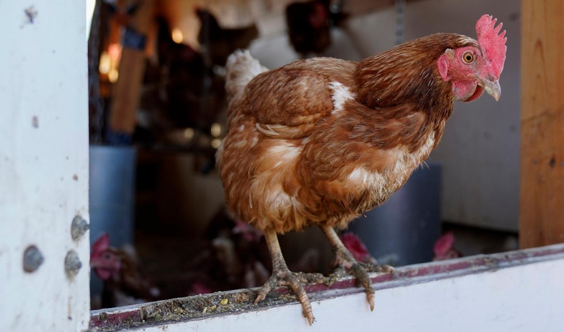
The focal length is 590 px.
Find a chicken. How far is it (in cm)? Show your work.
Position in the image: (342, 135)
Edge pixels: (232, 209), (500, 29)
Apparent size = sqrt((500 - 232)^2 + (209 - 29)^2) = 323 px
Actual size ≈ 37.0 cm
Distance from the camera = focal length * actual size / apparent size = 590 * 37.0 / 323 = 67.6 cm
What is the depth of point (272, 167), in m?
0.705
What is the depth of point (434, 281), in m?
0.718
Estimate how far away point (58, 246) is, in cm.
48.7
